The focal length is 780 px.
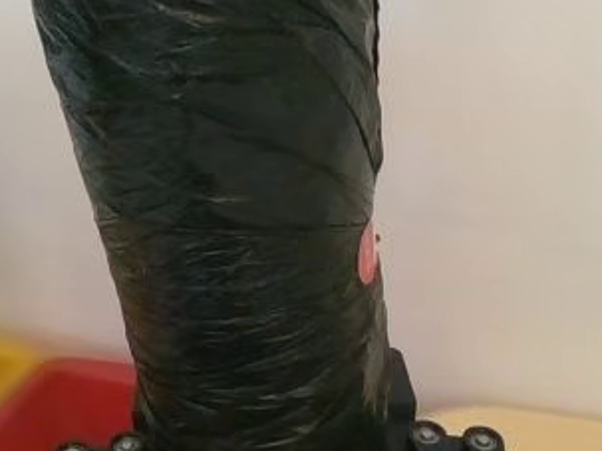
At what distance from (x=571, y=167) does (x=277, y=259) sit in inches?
8.61

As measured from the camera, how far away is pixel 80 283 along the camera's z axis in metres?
0.459

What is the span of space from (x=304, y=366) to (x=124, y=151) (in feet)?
0.155

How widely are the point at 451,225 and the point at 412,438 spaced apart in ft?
0.669

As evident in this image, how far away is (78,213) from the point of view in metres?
0.437

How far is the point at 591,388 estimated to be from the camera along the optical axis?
0.356 meters

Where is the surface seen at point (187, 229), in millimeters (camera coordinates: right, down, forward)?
(-17, 1, 115)

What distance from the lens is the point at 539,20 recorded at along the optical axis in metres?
0.285

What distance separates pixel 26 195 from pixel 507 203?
0.897 feet

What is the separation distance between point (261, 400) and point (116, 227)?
0.038 m

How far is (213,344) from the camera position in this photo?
12.7cm

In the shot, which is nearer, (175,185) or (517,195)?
(175,185)

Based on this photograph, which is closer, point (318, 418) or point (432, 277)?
point (318, 418)

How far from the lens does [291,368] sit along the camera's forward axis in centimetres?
13.0

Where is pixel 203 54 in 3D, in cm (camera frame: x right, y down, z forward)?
(-1.3, -2.2, 9.9)

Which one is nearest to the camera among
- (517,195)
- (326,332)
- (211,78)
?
(211,78)

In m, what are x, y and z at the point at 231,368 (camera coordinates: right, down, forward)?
(-0.012, 0.023, 0.129)

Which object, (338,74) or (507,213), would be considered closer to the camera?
(338,74)

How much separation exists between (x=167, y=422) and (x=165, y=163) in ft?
0.178

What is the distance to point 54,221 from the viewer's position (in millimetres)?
447

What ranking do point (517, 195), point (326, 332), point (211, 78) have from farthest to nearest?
point (517, 195) → point (326, 332) → point (211, 78)

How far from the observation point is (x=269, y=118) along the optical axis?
4.18 inches

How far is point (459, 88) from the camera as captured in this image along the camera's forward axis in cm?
31.2
